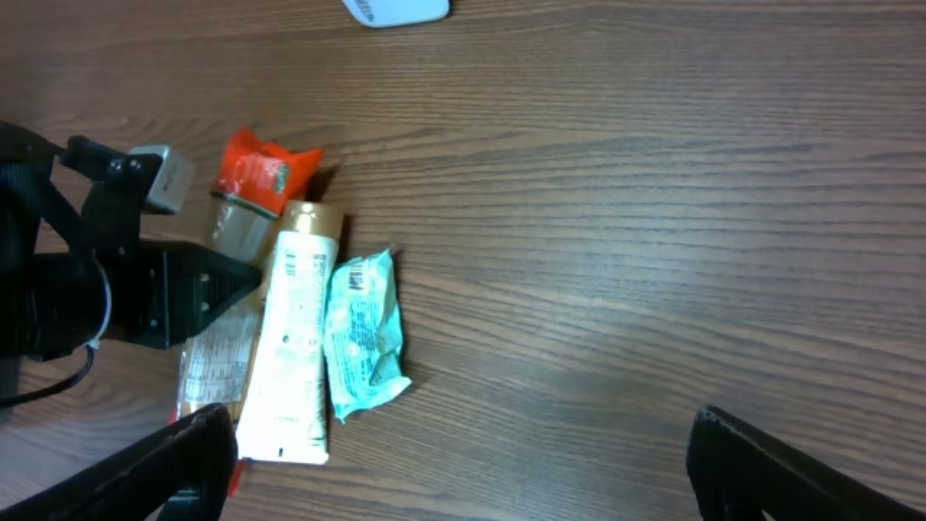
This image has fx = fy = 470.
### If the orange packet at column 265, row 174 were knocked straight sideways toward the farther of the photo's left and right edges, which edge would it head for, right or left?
right

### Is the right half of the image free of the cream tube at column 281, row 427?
yes

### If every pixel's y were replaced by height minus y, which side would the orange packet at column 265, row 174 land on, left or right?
left

